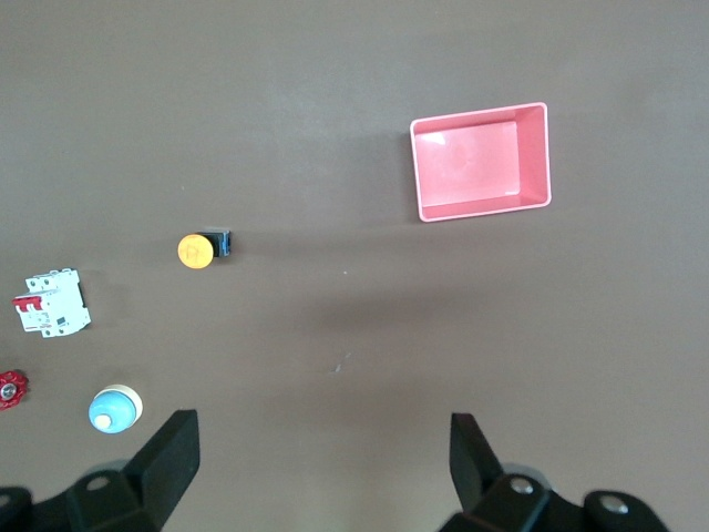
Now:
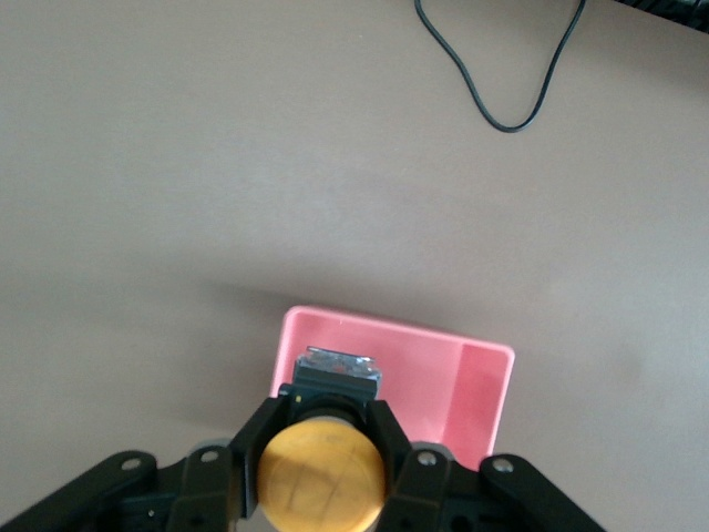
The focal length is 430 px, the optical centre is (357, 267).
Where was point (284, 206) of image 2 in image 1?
[378, 76]
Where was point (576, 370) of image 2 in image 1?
[597, 116]
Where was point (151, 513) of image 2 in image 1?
on the gripper
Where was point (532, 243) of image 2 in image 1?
[543, 40]
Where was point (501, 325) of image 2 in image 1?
[537, 103]
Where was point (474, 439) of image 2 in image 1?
[538, 169]
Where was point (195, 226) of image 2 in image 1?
[331, 108]
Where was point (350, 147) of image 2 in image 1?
[406, 22]
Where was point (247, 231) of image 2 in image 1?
[362, 99]
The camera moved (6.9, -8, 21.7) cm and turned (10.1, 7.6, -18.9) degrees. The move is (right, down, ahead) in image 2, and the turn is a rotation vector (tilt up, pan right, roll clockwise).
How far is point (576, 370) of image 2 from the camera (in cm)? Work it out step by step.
Match in image 1: (597, 116)
Lens distortion: small
With the camera's turn undone = (597, 116) rotated by (-10.1, -7.6, 18.9) degrees = (542, 270)
Disparity in y = 270 − 370 = -100 px
Pixels from centre = 270 − 267 = 3 px
Depth = (focal length × move down − pixels from centre × move ahead) / disparity = (430 × (-8) − 3 × 21.7) / (-100) = (-3440 − 65.1) / (-100) = -3505.1 / (-100) = 35.1 cm
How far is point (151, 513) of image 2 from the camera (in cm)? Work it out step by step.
Match in image 1: it moves with the camera, so can't triangulate
Depth ≈ 10.3 cm
